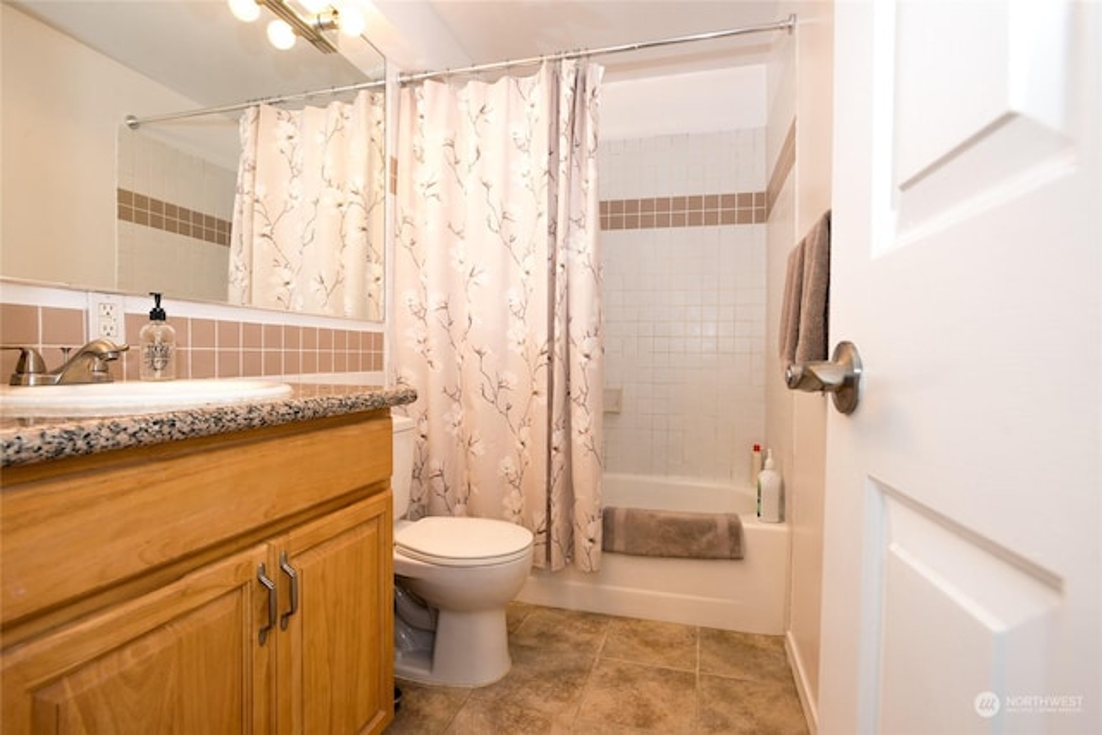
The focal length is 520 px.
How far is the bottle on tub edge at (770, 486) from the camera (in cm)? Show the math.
Edges: (769, 450), (769, 523)
True size ≈ 27.3 cm
Size in pixels = 523 - 450 = 73 px
Depth = focal length * true size / size in pixels = 520 * 27.3 / 73 = 194.5 cm
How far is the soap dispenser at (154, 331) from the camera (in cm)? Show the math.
Edges: (157, 292), (157, 380)
True size ≈ 20.0 cm
Size in pixels = 380 - 292 = 88 px
Depth = focal length * true size / size in pixels = 520 * 20.0 / 88 = 118.2 cm
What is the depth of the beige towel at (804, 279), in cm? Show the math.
Edges: (822, 215), (818, 361)
True size ≈ 34.0 cm
Size in pixels = sqrt((822 - 818)^2 + (361 - 215)^2) = 146 px
Depth = focal length * true size / size in pixels = 520 * 34.0 / 146 = 121.1 cm
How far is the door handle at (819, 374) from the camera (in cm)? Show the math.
Edges: (785, 376), (861, 376)
True size ≈ 7.8 cm
Size in pixels = 861 - 785 = 76 px
Depth = focal length * true size / size in pixels = 520 * 7.8 / 76 = 53.4 cm
